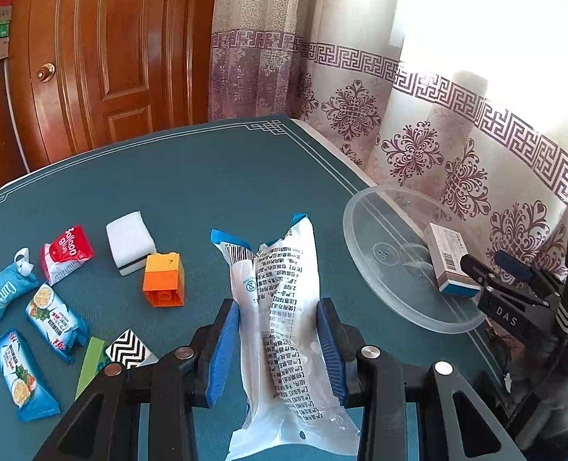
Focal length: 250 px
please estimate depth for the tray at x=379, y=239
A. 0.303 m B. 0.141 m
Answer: A. 0.303 m
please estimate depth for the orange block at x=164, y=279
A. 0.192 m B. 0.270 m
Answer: A. 0.192 m
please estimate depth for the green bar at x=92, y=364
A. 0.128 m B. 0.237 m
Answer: A. 0.128 m
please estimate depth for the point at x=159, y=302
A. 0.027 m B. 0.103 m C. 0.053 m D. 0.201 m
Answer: D. 0.201 m
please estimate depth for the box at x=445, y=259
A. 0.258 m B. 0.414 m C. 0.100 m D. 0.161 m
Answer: A. 0.258 m
